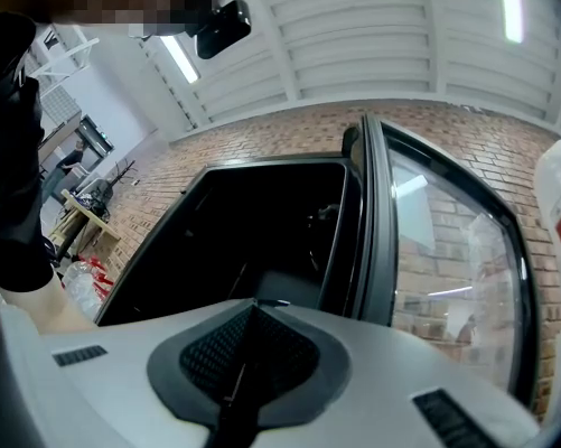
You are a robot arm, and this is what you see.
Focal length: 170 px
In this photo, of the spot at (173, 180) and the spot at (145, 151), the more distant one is the spot at (145, 151).
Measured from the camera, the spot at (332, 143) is 0.93m away.
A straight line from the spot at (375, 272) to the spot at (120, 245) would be 1.54m long.
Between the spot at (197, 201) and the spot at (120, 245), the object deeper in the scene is the spot at (120, 245).
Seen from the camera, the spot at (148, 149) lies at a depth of 2.52m.
